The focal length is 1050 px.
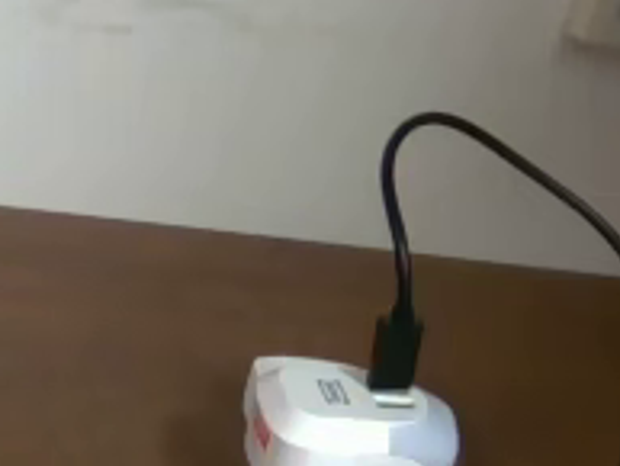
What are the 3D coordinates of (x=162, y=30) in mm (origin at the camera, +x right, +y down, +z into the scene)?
(-84, -113, 593)

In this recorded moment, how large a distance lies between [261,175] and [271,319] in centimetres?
12.2

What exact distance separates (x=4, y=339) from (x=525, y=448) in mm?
236

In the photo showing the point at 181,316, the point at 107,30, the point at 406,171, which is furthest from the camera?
the point at 406,171

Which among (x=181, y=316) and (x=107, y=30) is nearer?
(x=181, y=316)

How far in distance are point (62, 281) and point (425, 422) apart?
223mm

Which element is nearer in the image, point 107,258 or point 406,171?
point 107,258

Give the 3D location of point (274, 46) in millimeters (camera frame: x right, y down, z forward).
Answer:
(-23, -104, 613)

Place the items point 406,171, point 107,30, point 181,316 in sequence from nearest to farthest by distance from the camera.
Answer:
point 181,316 < point 107,30 < point 406,171

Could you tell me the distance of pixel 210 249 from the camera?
613 millimetres

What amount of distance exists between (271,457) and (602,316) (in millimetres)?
332

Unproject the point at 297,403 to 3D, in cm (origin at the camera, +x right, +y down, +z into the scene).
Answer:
(-0.6, 6.0, 37.6)

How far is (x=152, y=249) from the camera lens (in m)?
0.594

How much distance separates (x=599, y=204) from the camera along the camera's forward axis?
69.9cm

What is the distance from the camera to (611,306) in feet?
2.194

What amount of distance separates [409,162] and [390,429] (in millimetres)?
313

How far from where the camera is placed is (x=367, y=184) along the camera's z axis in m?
0.659

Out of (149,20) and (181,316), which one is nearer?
(181,316)

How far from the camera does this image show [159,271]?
570mm

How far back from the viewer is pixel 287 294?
0.582 m

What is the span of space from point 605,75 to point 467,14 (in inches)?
3.58

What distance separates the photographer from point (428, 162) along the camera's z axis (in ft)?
2.203

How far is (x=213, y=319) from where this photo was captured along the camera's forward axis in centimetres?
53.3
